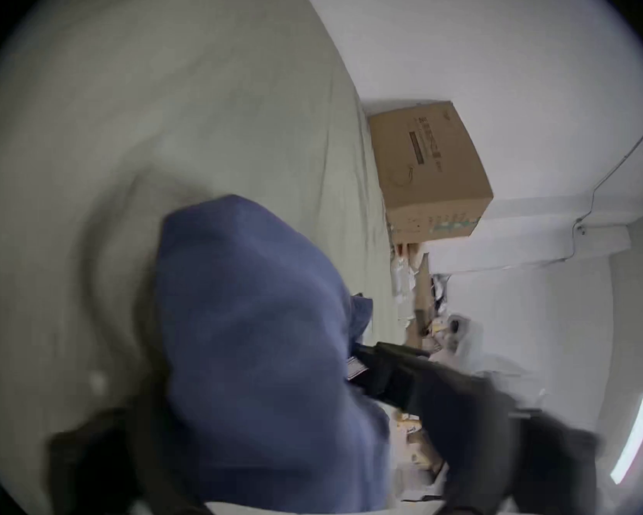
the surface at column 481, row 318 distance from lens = 244 centimeters.
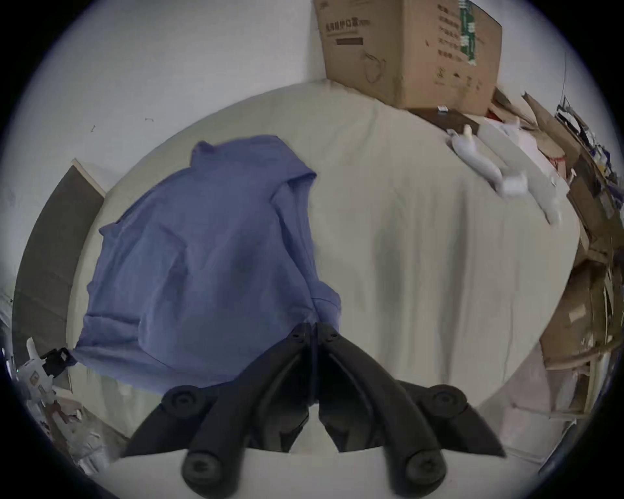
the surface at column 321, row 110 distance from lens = 41 centimeters.
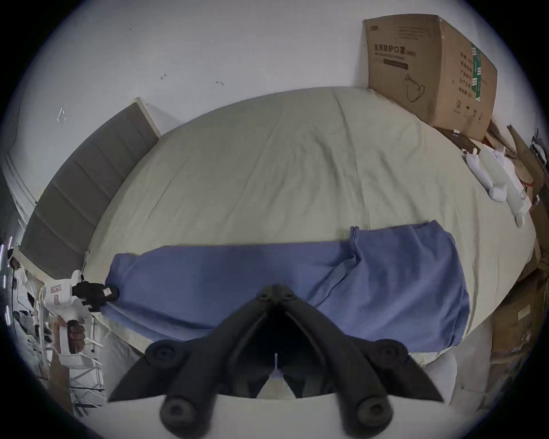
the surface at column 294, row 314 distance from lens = 7 centimeters.
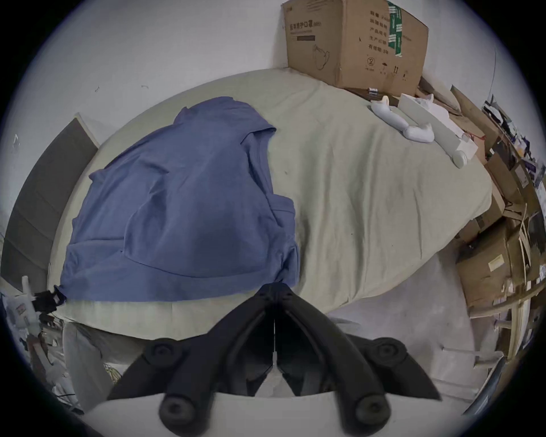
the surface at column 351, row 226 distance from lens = 18 centimeters.
